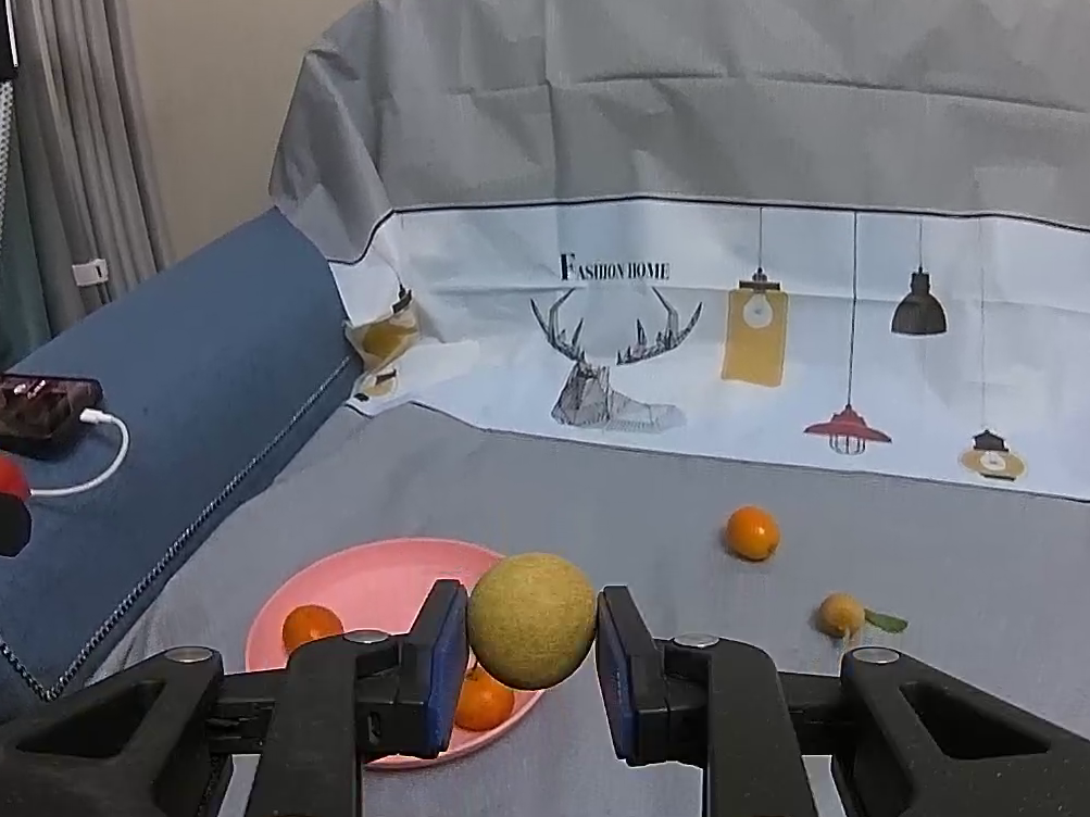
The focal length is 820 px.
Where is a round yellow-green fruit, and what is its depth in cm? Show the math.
Pixel: (531, 620)
Edges: (529, 690), (534, 552)
Apparent span = √((534 - 529)² + (690 - 552)²) = 138 px
True span ≈ 2.4 cm
Depth = focal length × true span / apparent span = 820 × 2.4 / 138 = 14.3 cm
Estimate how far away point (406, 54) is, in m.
0.818
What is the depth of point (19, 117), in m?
0.814
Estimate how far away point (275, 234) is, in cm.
82.4
